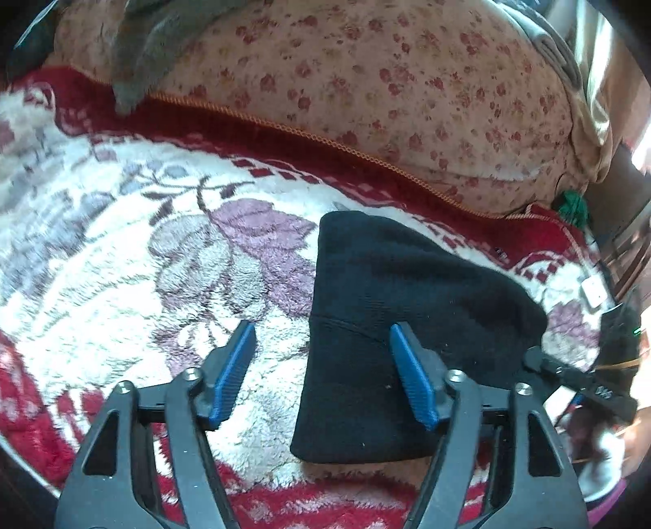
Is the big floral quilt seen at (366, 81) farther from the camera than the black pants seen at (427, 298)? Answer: Yes
